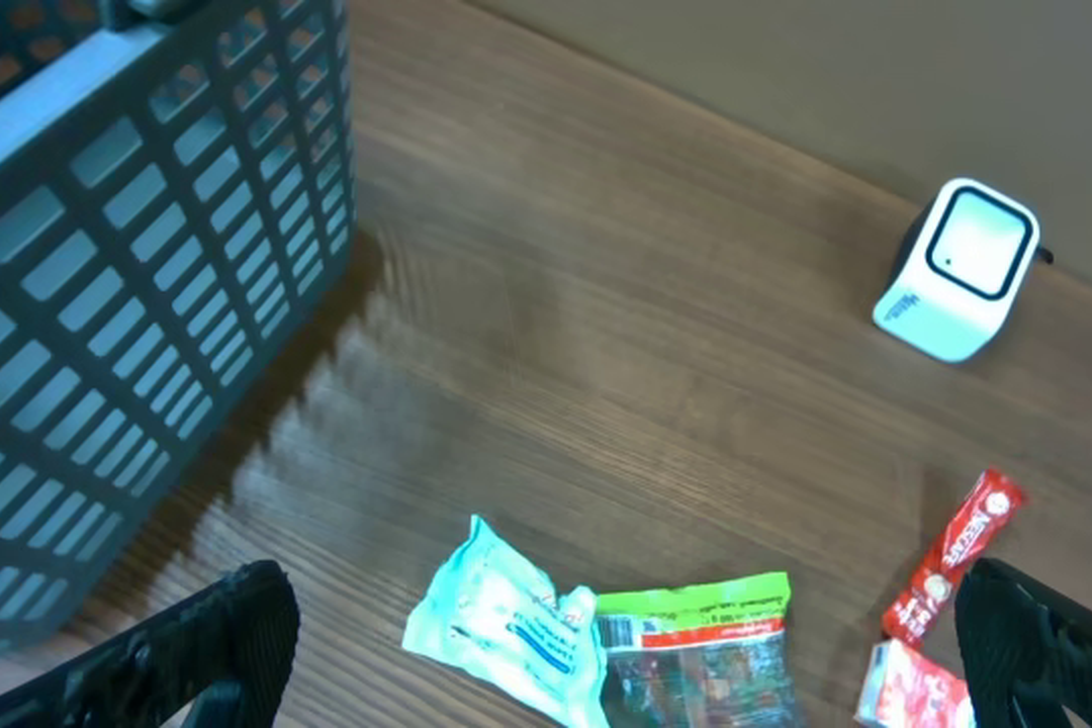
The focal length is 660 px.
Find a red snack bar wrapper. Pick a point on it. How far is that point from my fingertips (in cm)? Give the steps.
Where the fingertips would meet: pixel (627, 597), depth ≈ 9.5 cm
Red snack bar wrapper: pixel (993, 498), depth ≈ 46.7 cm
Forward = object depth - fingertip depth = 46.7 - 9.5 = 37.2 cm
Right of the fingertips ≈ 25.8 cm
Down from the fingertips ≈ 6.2 cm
Total distance = sqrt(forward^2 + right^2 + down^2) = sqrt(37.2^2 + 25.8^2 + 6.2^2) = 45.7 cm
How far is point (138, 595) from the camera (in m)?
0.36
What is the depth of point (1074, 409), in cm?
56.5
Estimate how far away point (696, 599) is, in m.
0.41
